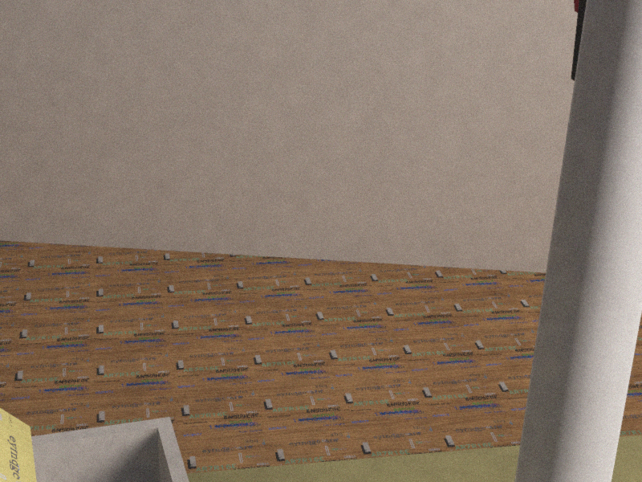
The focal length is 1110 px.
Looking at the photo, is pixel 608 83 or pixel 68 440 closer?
pixel 608 83

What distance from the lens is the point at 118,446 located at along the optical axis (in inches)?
34.26

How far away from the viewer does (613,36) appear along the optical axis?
1.886 feet

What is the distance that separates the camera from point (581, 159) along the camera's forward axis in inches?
23.63

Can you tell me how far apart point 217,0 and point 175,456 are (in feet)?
7.124

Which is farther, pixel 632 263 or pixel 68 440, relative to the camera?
pixel 68 440

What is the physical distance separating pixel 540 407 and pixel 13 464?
1.163 ft

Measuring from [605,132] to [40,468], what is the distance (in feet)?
1.686

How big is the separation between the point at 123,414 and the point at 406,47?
1.184 meters

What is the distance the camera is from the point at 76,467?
2.846ft

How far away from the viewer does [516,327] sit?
2.883 m

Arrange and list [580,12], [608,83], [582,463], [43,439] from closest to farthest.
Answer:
[608,83] → [582,463] → [43,439] → [580,12]

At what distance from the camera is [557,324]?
2.061 feet

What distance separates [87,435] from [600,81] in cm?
49.0

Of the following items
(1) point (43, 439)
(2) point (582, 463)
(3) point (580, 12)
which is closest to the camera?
(2) point (582, 463)

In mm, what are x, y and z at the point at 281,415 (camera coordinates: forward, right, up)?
(2498, -90, -394)

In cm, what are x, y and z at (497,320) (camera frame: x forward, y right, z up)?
(290.9, 46.3, -21.0)

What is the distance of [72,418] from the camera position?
246.1 centimetres

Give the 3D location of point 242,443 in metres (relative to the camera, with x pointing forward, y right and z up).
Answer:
(2.401, -0.170, -0.440)

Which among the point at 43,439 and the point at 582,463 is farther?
the point at 43,439

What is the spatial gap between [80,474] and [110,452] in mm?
29

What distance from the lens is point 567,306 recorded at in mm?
621

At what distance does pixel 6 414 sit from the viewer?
784 millimetres
